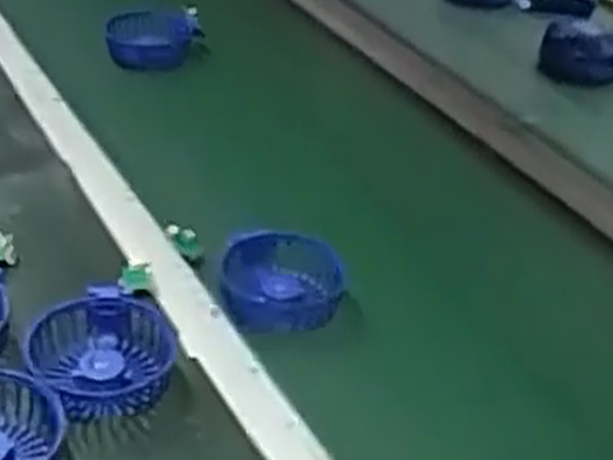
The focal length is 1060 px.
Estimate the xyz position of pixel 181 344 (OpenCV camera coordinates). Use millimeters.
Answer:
(-78, 71, 651)

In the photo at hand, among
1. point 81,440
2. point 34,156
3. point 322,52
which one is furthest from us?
point 322,52

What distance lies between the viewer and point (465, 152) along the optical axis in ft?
3.371

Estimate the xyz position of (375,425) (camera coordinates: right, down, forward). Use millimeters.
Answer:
(58, 165, 904)

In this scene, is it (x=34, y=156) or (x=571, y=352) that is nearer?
(x=34, y=156)

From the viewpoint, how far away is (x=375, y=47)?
1121mm

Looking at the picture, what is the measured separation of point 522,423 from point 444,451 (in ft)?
0.220

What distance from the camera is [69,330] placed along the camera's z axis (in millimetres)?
632

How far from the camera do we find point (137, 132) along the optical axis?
1.226 meters

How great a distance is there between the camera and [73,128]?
33.75 inches

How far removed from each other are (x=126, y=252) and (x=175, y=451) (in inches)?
6.88

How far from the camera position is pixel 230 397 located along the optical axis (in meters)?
0.635

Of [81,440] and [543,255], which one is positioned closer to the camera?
[81,440]

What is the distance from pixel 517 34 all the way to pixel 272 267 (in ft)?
1.736

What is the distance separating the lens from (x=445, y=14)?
123.3 cm

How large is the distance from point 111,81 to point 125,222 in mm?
463

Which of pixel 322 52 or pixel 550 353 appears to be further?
pixel 322 52

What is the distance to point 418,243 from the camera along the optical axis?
0.994 metres

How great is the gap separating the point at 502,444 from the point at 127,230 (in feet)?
1.155

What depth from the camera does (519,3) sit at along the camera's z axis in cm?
125.2

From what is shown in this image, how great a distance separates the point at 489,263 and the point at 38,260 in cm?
41.0

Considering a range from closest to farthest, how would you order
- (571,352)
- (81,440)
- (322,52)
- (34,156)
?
(81,440)
(34,156)
(571,352)
(322,52)

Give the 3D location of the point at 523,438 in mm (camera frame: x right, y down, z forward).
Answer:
(172, 166, 860)
